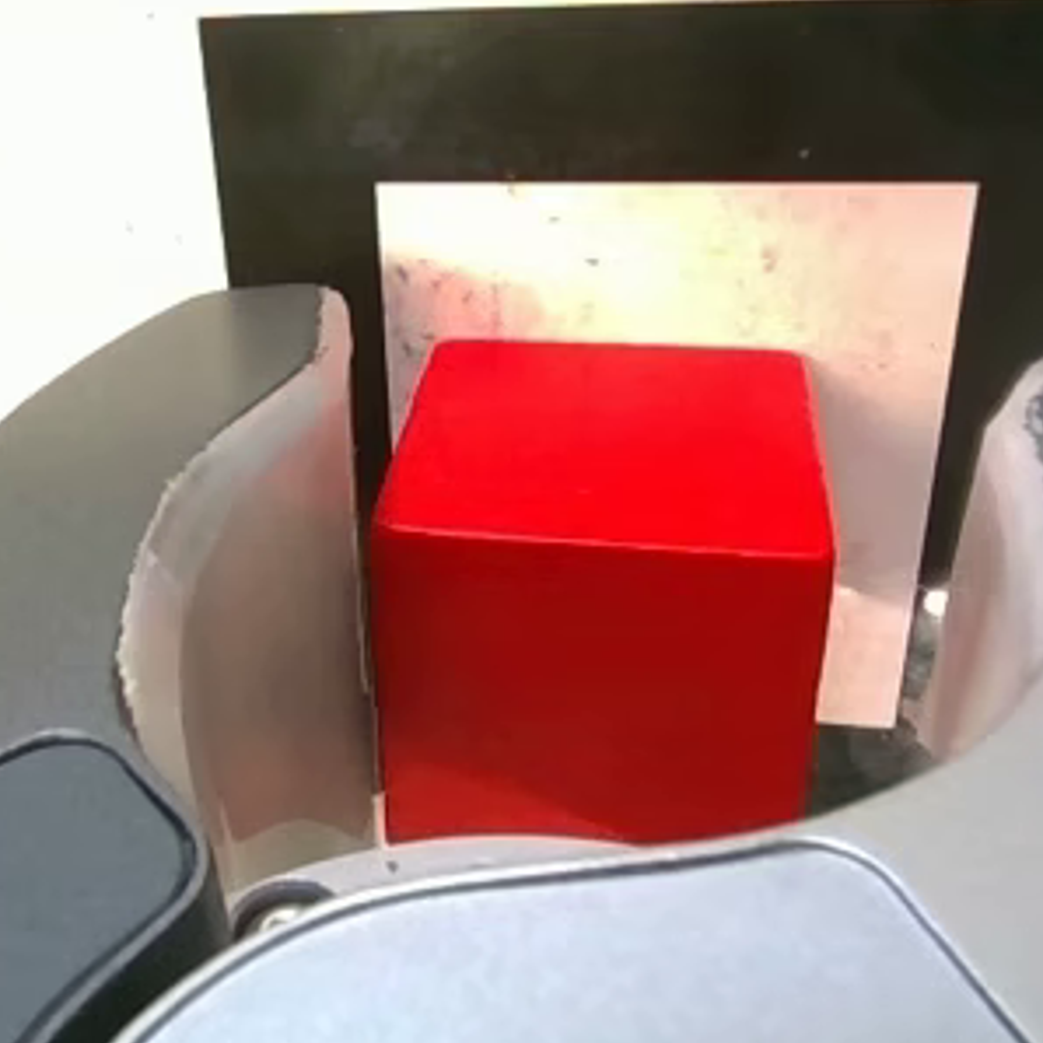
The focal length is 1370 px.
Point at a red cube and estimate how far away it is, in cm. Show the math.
Location: (603, 523)
Edge pixels: (372, 588), (830, 595)
Size in pixels = sqrt((830 - 372)^2 + (595 - 588)^2) = 458 px
Actual size ≈ 4.0 cm
Depth = focal length * actual size / size in pixels = 1370 * 4.0 / 458 = 12.0 cm
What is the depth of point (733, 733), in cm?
12.4
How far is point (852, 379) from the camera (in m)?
0.148
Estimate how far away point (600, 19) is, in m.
0.136
